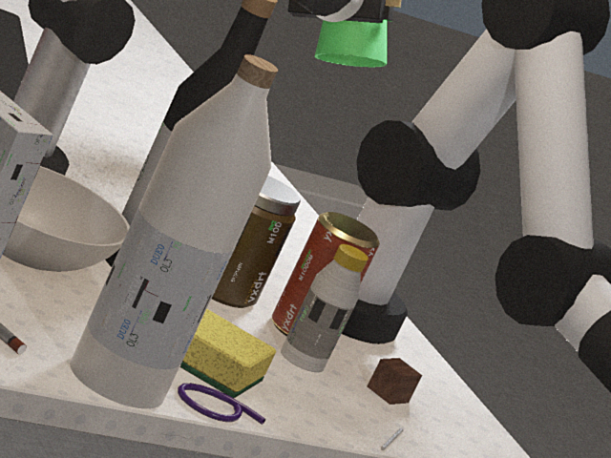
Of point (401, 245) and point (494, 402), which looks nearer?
point (401, 245)

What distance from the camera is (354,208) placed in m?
4.450

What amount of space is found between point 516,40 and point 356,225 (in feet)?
0.792

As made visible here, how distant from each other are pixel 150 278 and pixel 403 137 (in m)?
0.448

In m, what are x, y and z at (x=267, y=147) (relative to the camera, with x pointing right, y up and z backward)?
(-0.031, 0.068, -1.894)

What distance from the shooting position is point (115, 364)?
1924 mm

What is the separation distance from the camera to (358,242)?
2204 mm

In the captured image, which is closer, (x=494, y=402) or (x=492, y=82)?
(x=492, y=82)

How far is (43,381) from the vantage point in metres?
1.911

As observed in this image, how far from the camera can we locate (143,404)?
6.377ft

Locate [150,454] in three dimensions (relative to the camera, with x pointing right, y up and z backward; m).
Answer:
(-0.255, -0.371, -3.751)

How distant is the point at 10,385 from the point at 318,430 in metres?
0.321

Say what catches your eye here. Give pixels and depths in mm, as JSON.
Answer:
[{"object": "block", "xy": [394, 381], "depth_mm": 2192}]

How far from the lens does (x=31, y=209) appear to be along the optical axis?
2206mm

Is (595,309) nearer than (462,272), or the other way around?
(595,309)

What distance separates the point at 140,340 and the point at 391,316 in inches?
18.26

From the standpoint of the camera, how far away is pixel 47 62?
7.427ft

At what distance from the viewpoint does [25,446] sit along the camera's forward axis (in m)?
3.587
